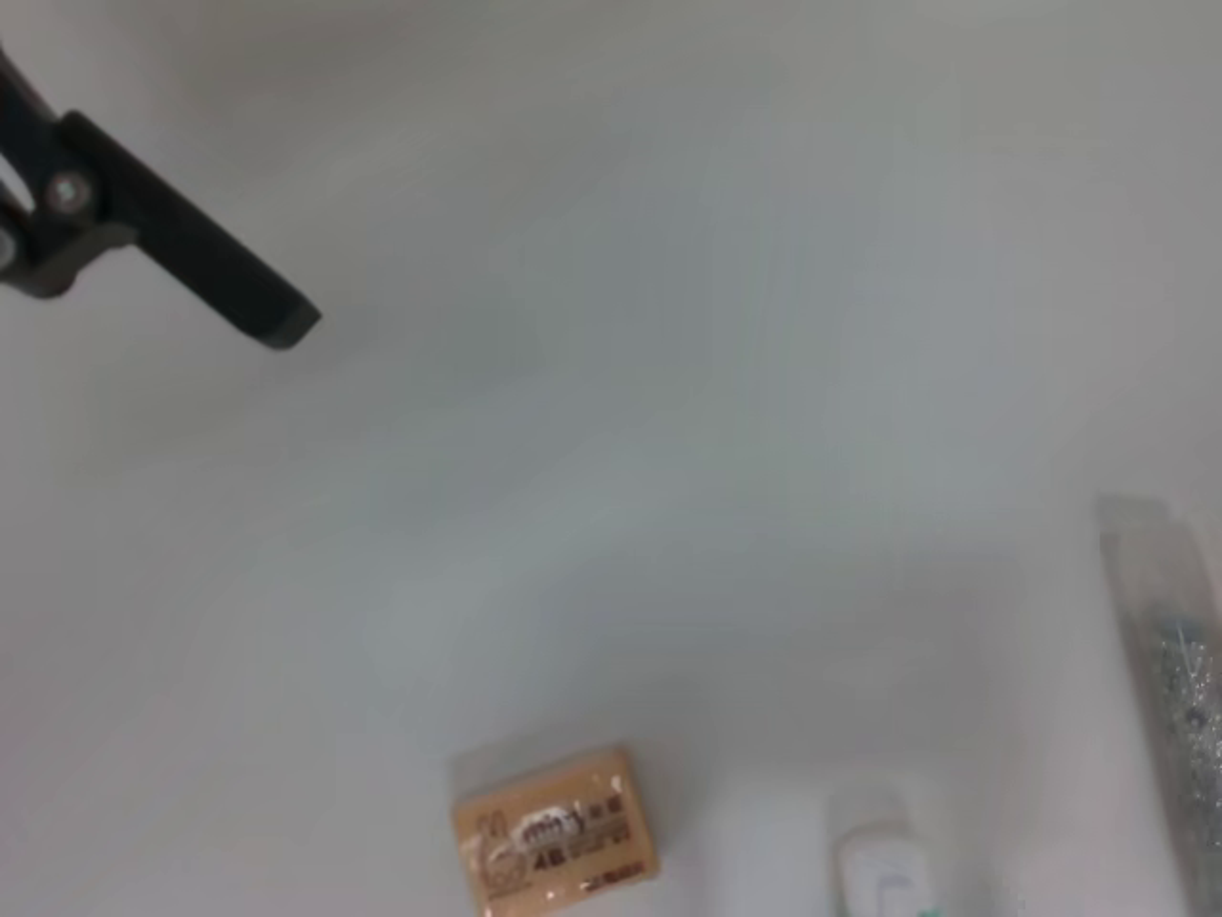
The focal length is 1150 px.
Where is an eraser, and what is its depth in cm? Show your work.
Location: (556, 835)
Endpoints: (465, 866), (641, 808)
Span in pixels = sqrt((641 - 465)^2 + (866 - 808)^2) = 185 px
True span: about 3.1 cm
Depth = focal length * true span / span in pixels = 1150 * 3.1 / 185 = 19.3 cm
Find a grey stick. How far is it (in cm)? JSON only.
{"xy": [1169, 669], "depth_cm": 21.1}
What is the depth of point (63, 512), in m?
0.218
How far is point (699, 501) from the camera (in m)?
0.218
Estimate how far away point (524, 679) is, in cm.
21.3
